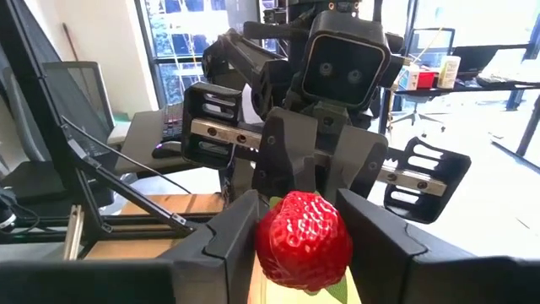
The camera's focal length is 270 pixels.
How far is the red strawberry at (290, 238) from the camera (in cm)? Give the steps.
True size: about 3.0 cm
Opposite edges: (256, 233), (351, 248)
Size in pixels = sqrt((351 - 256)^2 + (248 - 233)^2) = 96 px
Depth = focal length * true size / size in pixels = 270 * 3.0 / 96 = 8.4 cm
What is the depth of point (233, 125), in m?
0.18
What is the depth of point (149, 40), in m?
3.30
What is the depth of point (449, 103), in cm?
362.5
